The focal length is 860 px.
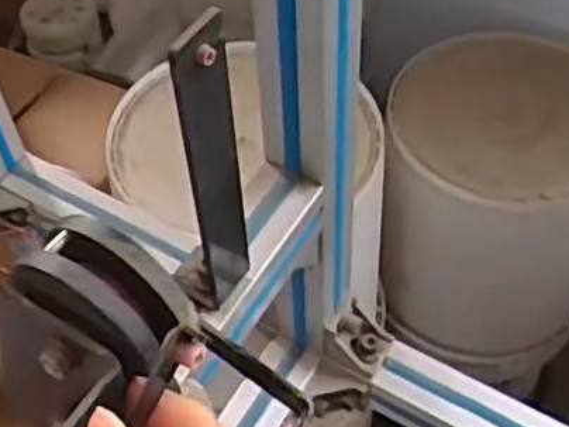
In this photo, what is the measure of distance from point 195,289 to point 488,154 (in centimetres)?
66.3

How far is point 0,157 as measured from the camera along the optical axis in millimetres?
775

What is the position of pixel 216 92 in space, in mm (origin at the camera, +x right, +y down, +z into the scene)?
(-27, -49, 342)

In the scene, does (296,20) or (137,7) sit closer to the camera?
(296,20)

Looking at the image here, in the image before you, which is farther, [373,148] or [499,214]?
[499,214]

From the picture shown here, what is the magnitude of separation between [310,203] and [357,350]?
19.8cm

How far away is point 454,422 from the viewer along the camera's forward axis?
2.107 ft

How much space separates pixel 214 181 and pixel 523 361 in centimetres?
95.3

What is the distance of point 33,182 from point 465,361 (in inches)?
26.92

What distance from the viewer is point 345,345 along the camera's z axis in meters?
0.65

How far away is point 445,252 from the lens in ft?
3.54

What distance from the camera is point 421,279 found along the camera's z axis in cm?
112.1

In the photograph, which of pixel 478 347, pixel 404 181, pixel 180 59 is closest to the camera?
pixel 180 59

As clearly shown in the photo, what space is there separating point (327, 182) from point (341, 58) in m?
0.09

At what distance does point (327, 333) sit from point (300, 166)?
186mm

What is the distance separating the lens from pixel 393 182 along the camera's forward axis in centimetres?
101.1

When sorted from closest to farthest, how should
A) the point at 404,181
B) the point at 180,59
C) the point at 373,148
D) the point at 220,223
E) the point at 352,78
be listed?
1. the point at 180,59
2. the point at 220,223
3. the point at 352,78
4. the point at 373,148
5. the point at 404,181

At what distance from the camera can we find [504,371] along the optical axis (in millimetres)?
1246

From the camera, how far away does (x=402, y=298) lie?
115.3 cm

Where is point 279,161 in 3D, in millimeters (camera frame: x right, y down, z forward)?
(-3, -31, 506)

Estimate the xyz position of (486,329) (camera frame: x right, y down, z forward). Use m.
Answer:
(0.265, 0.151, 1.171)

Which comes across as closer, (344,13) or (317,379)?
(344,13)

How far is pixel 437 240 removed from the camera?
1.07 m
